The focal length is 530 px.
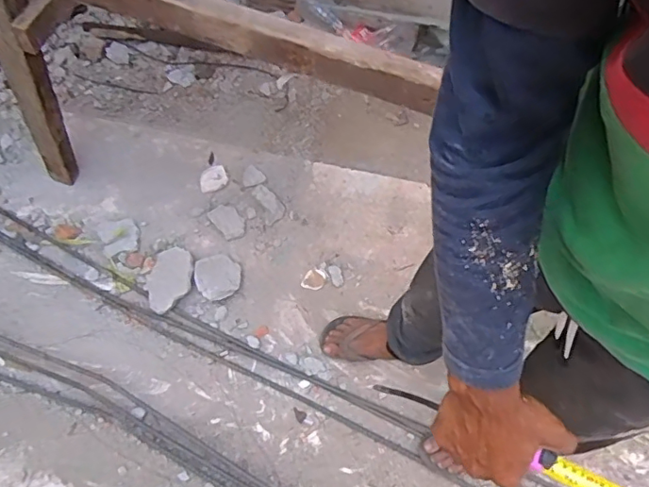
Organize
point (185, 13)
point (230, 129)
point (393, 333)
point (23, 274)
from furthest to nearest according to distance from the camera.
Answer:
1. point (230, 129)
2. point (23, 274)
3. point (393, 333)
4. point (185, 13)

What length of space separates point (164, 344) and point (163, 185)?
1.448 ft

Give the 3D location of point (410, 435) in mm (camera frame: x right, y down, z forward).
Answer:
(190, 423, 1177)

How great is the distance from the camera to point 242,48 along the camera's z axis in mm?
809

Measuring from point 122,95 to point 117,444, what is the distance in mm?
996

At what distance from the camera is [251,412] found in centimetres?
120.0

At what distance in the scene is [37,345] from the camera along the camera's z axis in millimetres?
1253

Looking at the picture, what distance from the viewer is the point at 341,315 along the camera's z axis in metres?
1.292

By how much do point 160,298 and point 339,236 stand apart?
0.467 m

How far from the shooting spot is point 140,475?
3.750 feet

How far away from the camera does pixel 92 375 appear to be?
1223 mm

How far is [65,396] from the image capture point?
120.3 centimetres

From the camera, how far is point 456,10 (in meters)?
0.308

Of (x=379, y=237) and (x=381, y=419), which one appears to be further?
(x=379, y=237)

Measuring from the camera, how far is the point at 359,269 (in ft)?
4.413

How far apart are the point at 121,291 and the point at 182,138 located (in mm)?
471

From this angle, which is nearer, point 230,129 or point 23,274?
point 23,274

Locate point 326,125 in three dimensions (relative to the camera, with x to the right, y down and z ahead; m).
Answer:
(0.007, -0.340, 1.533)

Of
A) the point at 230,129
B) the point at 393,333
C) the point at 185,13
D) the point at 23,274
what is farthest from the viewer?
the point at 230,129

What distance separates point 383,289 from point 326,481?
1.503 feet

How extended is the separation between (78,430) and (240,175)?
730mm

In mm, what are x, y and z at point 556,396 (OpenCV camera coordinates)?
(291, 192, 670)

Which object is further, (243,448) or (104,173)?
(104,173)
